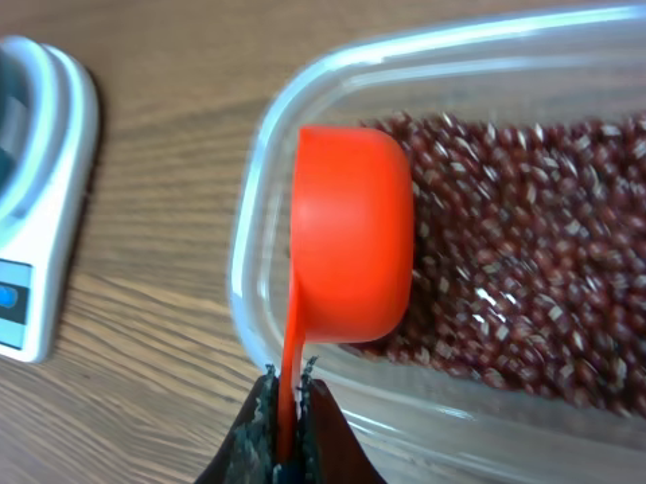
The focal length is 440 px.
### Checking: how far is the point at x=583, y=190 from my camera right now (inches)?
5.8 inches

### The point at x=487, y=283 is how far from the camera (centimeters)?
15.9 centimeters

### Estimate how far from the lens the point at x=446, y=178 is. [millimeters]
161 millimeters

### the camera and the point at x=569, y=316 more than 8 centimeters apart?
yes

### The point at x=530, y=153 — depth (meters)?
0.153 meters

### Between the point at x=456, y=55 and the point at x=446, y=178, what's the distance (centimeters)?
7.6 centimeters

